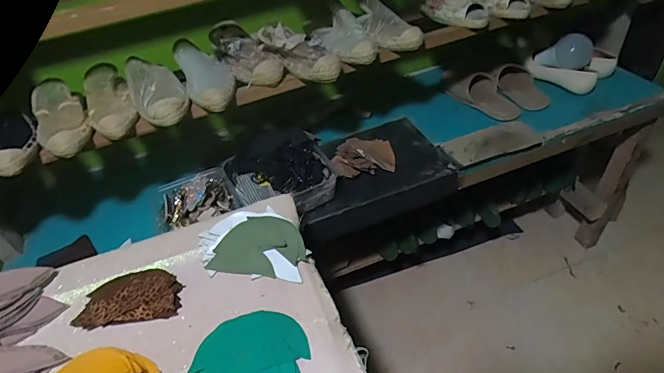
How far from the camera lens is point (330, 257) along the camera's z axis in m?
1.180

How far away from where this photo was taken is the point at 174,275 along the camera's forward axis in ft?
2.041

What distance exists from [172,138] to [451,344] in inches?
38.25

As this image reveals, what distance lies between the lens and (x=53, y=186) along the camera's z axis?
39.48 inches

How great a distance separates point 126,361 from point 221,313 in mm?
125

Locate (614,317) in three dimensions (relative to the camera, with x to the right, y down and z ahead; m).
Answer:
(0.820, 0.379, 1.223)

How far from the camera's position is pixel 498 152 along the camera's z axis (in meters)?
0.898

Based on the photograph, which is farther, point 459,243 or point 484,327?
point 459,243

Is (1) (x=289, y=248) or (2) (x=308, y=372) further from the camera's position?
(1) (x=289, y=248)

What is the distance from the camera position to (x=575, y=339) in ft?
3.929

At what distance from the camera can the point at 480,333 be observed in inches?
49.26

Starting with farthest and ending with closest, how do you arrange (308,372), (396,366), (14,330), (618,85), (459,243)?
(459,243), (396,366), (618,85), (14,330), (308,372)

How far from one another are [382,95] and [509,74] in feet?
1.096

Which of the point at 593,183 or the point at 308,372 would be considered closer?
the point at 308,372

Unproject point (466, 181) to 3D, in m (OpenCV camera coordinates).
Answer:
(0.290, -0.010, 0.910)

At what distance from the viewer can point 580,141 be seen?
3.131ft

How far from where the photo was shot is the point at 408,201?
2.895 ft

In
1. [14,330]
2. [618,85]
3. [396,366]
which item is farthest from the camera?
[396,366]

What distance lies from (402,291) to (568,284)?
1.683ft

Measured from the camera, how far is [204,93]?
70.1 centimetres

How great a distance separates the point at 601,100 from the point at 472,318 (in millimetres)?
704

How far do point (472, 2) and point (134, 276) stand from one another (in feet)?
2.510

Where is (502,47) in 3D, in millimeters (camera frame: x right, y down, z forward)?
(457, -374, 1131)
